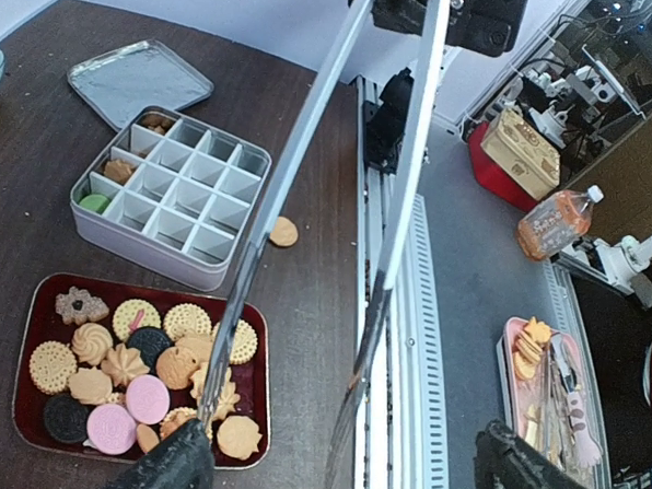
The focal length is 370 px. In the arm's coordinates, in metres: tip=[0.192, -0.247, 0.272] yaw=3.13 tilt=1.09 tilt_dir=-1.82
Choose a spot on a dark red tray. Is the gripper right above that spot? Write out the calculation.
Dark red tray: pixel (34, 321)
Where the gripper would land: (224, 461)
Error right in the image ~ -0.206 m
Error up in the image ~ 0.083 m
Image right, in the arm's axes = (cos(yaw), sin(yaw)) = (cos(3.13), sin(3.13)) = (-1.000, 0.012)
Image up, in the arm's axes = (-sin(yaw), cos(yaw)) = (-0.012, -1.000)
Move = error right * image right + error up * image up = -0.206 * (-1.000, 0.012) + 0.083 * (-0.012, -1.000) = (0.205, -0.085) m
Goal = tip + move = (0.192, -0.247) + (0.205, -0.085) = (0.397, -0.332) m
Length of the move = sqrt(0.205**2 + (-0.085)**2) = 0.222 m
Lined up (within 0.02 m)? 0.222 >= 0.02, so no
